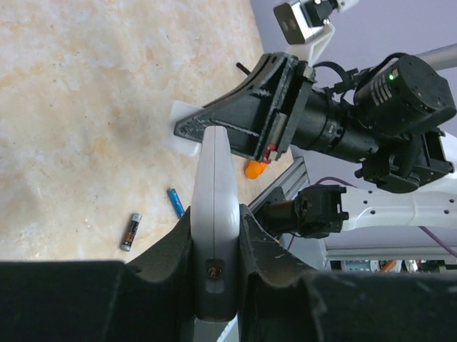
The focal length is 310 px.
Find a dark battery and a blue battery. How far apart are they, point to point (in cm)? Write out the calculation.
Dark battery: pixel (126, 246), depth ≈ 32.5 cm
Blue battery: pixel (172, 194), depth ≈ 39.8 cm
Gap across the image ≈ 6.3 cm
Depth gap = 39.8 - 32.5 = 7.3 cm
Distance = √(gap across the image² + depth gap²) = √(6.3² + 7.3²) = 9.6 cm
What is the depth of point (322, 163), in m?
0.848
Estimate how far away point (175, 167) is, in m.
0.420
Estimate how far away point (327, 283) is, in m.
0.039
